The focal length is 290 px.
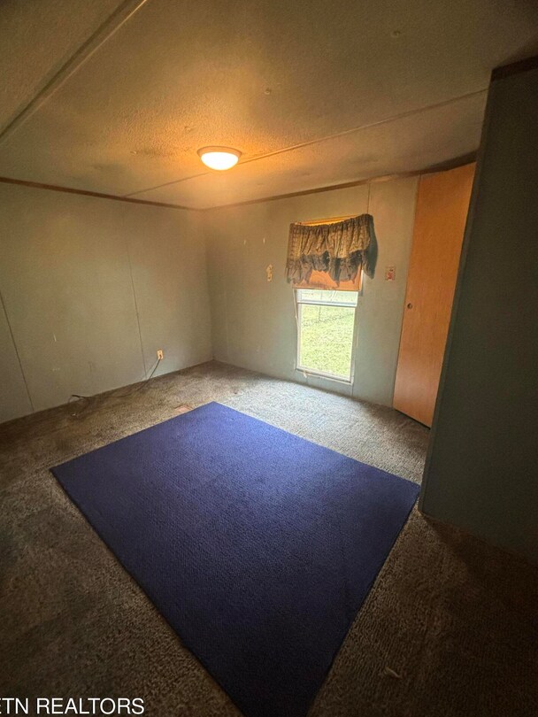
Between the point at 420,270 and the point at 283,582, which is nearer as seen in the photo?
the point at 283,582

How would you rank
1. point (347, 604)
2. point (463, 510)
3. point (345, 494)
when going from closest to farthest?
point (347, 604) < point (463, 510) < point (345, 494)

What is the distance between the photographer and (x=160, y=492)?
2.05 meters

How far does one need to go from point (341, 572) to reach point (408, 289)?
2.44 m

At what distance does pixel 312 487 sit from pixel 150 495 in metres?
1.15

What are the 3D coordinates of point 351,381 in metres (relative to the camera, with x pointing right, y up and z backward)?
(0.99, -0.28, -3.44)

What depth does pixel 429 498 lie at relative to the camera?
1795mm

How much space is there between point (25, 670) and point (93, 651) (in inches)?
9.5

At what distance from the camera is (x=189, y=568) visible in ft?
4.99

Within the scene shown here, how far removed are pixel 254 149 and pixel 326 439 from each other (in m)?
2.38

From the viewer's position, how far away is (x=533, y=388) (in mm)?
1368

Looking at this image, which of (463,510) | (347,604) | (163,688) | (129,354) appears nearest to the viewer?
(163,688)

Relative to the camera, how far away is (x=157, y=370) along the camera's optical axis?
420cm

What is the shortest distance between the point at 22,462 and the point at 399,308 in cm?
367

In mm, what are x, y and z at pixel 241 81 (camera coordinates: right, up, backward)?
(-125, 1238, -1318)

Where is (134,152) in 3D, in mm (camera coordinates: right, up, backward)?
(-948, 1453, -2071)

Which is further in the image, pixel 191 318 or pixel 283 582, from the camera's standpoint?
pixel 191 318

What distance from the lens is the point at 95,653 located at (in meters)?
1.17

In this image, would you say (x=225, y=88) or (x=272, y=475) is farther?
(x=272, y=475)

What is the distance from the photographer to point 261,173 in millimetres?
2610

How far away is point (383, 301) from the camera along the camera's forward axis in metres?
3.03

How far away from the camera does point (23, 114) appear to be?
156 cm

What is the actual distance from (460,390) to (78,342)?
375cm
